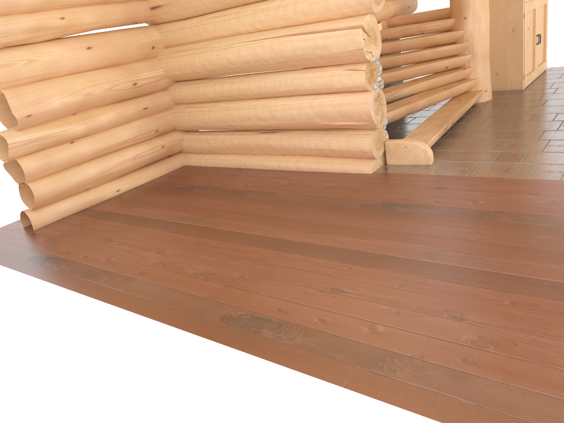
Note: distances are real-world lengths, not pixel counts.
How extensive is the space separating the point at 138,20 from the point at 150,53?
434 millimetres

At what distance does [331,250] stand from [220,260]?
918 mm

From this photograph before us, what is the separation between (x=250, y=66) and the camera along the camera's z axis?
5.78 meters

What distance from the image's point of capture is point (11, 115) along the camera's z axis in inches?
221

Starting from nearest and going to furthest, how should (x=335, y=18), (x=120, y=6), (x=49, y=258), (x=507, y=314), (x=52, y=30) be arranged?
(x=507, y=314)
(x=49, y=258)
(x=335, y=18)
(x=52, y=30)
(x=120, y=6)

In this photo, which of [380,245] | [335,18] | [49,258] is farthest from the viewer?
[335,18]

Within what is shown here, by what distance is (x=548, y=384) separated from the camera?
222cm

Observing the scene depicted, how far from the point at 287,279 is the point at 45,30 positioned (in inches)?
165

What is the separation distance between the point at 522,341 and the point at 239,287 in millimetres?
1853

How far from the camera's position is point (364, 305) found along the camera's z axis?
3046 mm

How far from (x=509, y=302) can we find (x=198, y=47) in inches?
194

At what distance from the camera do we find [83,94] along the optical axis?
579 cm

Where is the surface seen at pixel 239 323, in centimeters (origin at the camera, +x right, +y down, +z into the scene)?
(-27, 71, 311)

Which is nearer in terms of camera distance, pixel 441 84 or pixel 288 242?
pixel 288 242

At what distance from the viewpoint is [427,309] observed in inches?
114

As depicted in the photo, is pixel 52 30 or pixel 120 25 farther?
pixel 120 25

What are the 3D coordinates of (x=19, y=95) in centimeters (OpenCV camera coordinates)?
(-285, -126, 530)

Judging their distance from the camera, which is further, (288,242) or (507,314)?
(288,242)

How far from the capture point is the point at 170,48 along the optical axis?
6.65m

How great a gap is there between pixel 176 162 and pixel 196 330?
4.37m

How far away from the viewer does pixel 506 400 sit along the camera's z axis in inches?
85.5

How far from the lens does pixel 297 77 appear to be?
217 inches

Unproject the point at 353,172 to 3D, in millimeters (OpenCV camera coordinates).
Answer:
(803, -443, 5498)
